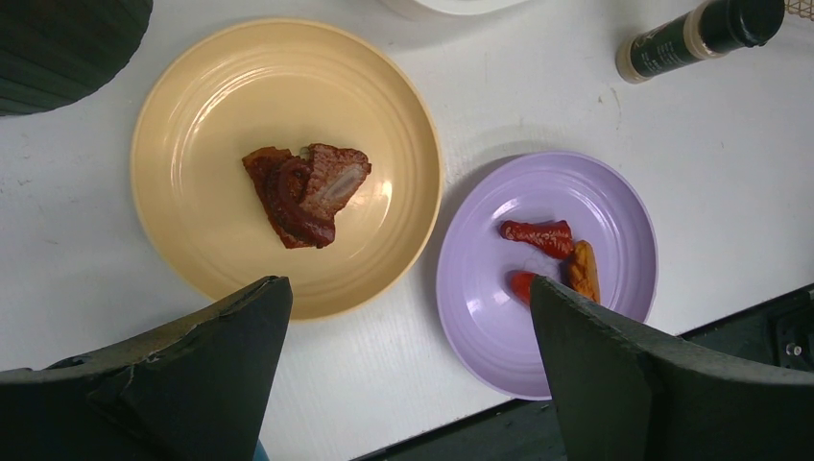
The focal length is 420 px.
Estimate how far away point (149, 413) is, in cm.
7.1
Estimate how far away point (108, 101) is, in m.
0.268
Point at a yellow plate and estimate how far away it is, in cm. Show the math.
Pixel: (280, 84)
Opposite edges: (135, 128), (439, 204)
Size in pixels = sqrt((439 - 135)^2 + (204 - 128)^2) = 313 px
Real size ≈ 19.9 cm
Distance = focal length * real size / size in pixels = 420 * 19.9 / 313 = 26.7 cm
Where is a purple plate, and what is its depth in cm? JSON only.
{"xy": [552, 186], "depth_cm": 34.3}
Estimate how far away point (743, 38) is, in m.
0.260
